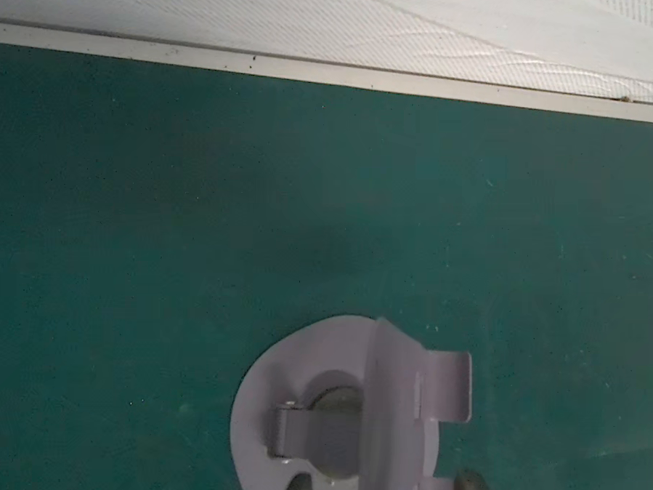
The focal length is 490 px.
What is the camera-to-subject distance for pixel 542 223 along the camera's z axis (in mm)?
238

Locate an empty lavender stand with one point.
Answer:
(335, 410)

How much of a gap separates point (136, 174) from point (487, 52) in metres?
0.163

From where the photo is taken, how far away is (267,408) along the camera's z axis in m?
0.201

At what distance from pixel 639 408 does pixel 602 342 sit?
0.036 m

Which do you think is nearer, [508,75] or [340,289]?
[340,289]

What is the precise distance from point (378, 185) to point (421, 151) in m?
0.028

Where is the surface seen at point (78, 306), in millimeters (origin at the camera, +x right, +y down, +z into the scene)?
(-90, 21, 195)

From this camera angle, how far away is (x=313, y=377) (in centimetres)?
20.5

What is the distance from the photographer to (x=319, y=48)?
22.0 cm

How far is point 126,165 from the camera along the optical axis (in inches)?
8.13

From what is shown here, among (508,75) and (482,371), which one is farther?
(508,75)

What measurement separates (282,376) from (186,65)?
130 millimetres

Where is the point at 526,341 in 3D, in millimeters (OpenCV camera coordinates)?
(96, 43, 225)

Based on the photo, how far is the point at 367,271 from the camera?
0.217m

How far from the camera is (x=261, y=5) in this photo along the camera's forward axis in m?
0.192

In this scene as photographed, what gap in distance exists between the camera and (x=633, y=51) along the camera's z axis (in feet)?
0.701
